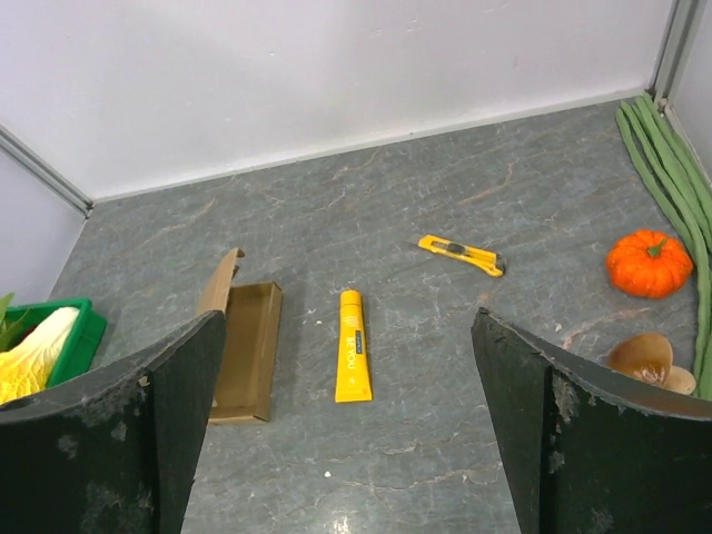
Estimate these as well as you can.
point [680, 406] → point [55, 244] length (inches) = 45
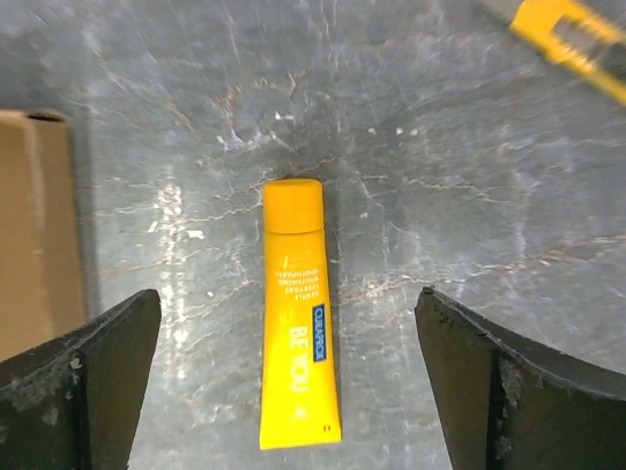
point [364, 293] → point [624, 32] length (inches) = 7
